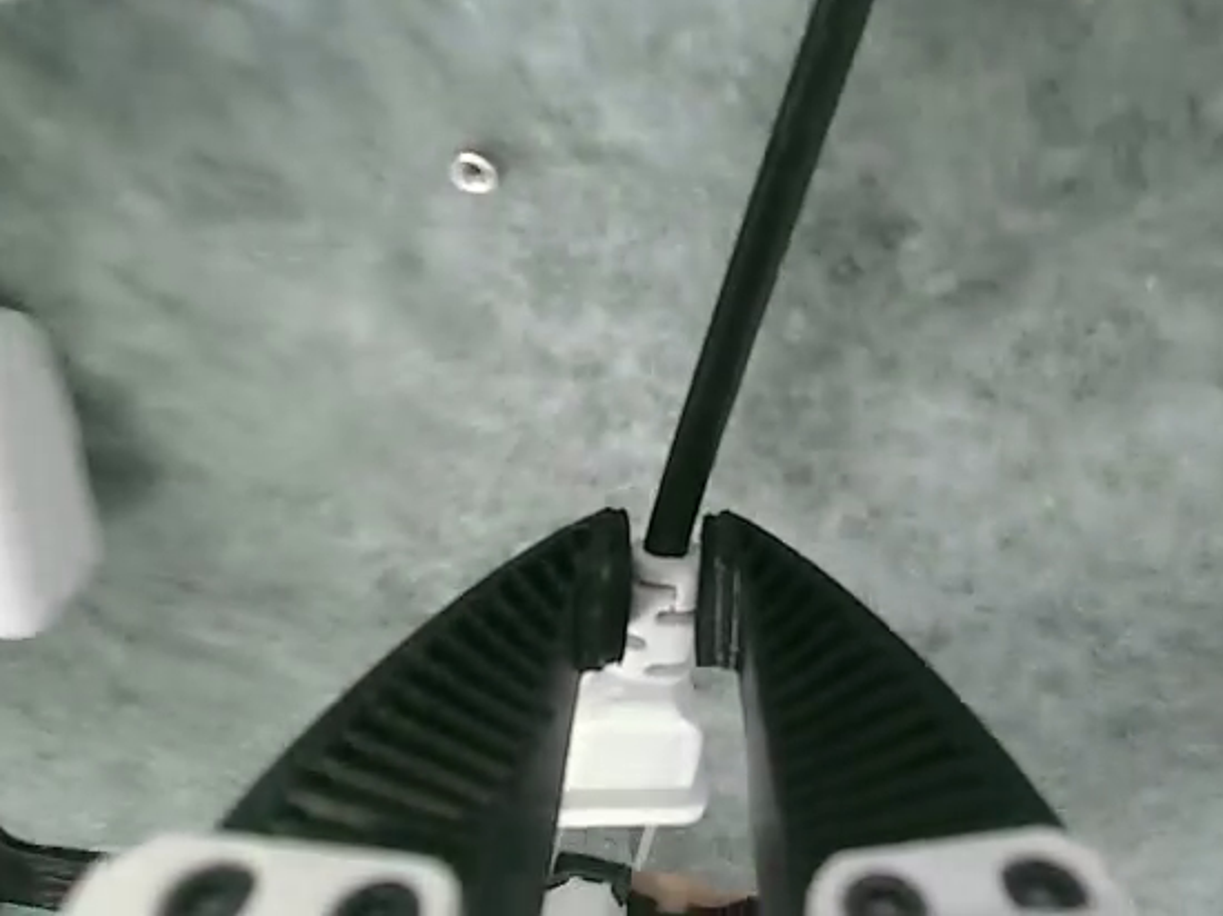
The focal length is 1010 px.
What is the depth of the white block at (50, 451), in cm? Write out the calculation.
Real span: about 4.6 cm
Opposite edges: (50, 347), (50, 623)
Span in the image = 623 - 347 = 276 px
Distance = focal length * real span / span in the image = 1010 * 4.6 / 276 = 16.8 cm
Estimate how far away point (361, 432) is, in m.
0.17
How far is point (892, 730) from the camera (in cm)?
9.2
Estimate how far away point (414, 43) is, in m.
0.13
